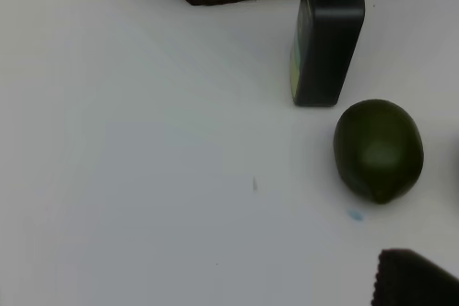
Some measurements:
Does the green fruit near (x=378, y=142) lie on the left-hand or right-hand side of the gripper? Going by the photo, right.
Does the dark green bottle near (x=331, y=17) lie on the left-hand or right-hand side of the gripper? Going by the photo, right.
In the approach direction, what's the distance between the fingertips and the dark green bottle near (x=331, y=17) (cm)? That'd be 26.6 cm.
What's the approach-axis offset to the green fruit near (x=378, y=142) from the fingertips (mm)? Around 236 mm forward.
